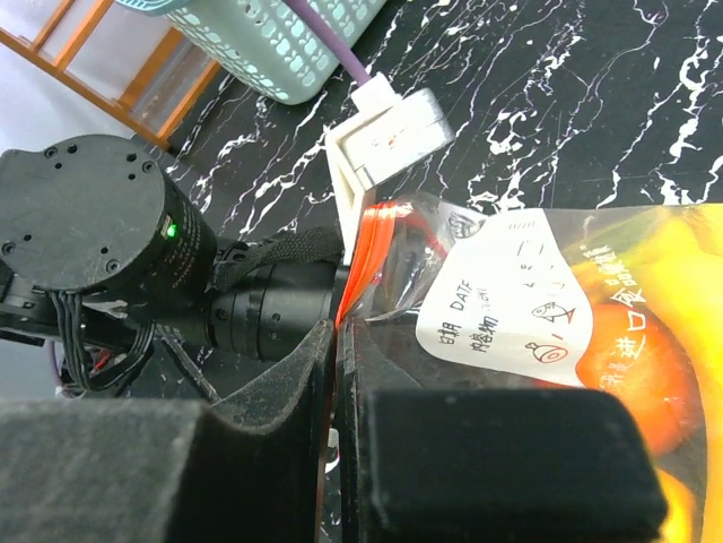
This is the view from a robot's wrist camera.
Prompt: How much distance lies between pixel x=226, y=223 and pixel x=28, y=172, point to point? Measure in inches. A rough figure will do.
Response: 14 inches

Prompt: What's the camera's distance to pixel x=687, y=123? Measure in inches. A rough figure will do.
Response: 11 inches

Prompt: Which one is closer up, pixel x=28, y=172 or pixel x=285, y=379?
Response: Pixel x=285, y=379

Prompt: Estimate, in the real 3D scene, the distance from pixel x=2, y=364 to pixel x=281, y=63. Measure in inches. A rough figure will do.
Response: 24 inches

Prompt: Does pixel x=226, y=223 fall at a range of less than 30 inches from the camera? Return a boolean.
Response: True

